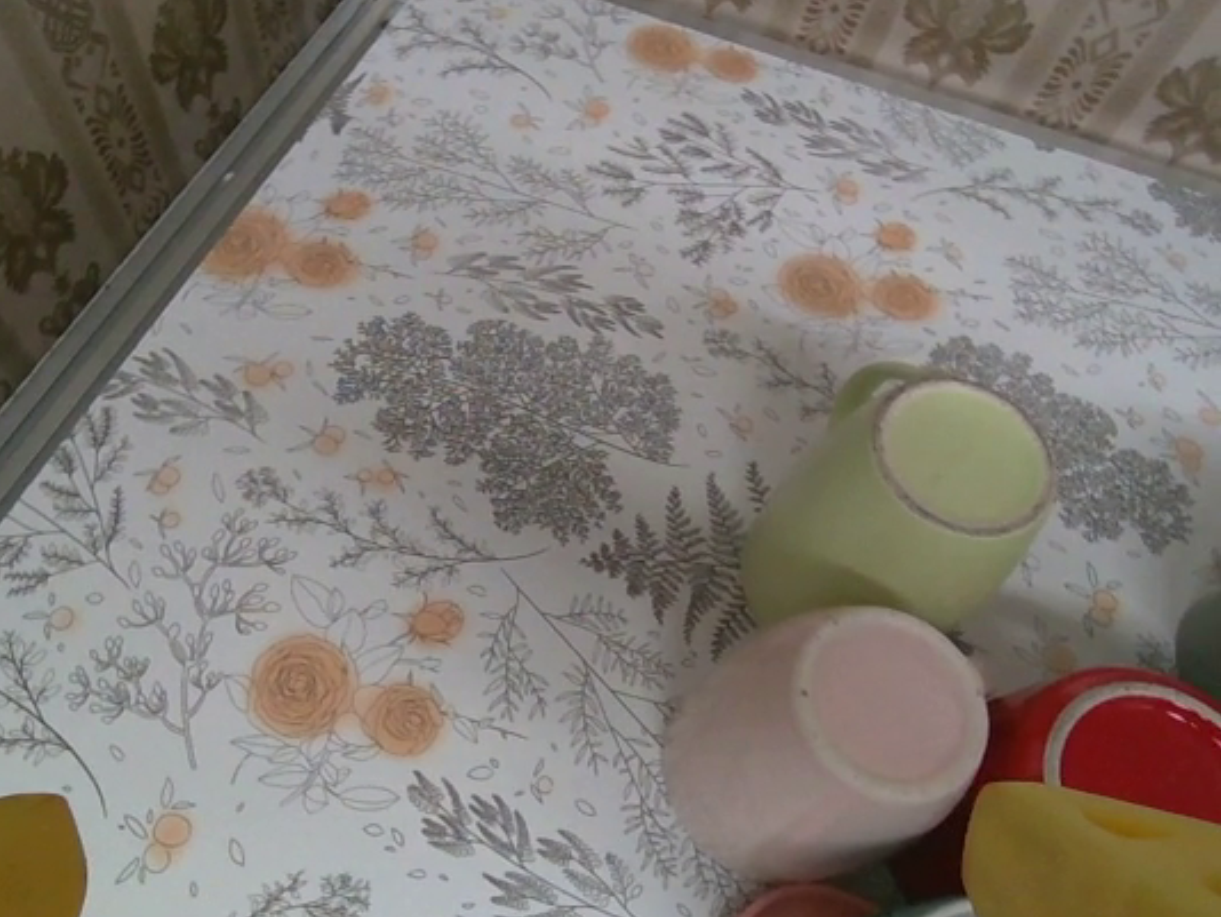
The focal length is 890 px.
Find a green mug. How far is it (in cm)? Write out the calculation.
Location: (918, 504)
Opposite edges: (803, 459), (998, 586)
Apparent size = sqrt((998 - 803)^2 + (586 - 459)^2) = 233 px
Real size: about 7.3 cm
Distance = focal length * real size / apparent size = 890 * 7.3 / 233 = 27.9 cm
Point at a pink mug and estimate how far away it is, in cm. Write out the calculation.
Location: (826, 744)
Opposite edges: (778, 627), (877, 858)
Apparent size = sqrt((877 - 778)^2 + (858 - 627)^2) = 251 px
Real size: about 7.0 cm
Distance = focal length * real size / apparent size = 890 * 7.0 / 251 = 24.8 cm
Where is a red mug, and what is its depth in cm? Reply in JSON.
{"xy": [1126, 732], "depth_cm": 25.4}
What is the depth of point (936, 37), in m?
0.508
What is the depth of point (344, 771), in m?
0.321
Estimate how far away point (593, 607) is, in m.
0.354
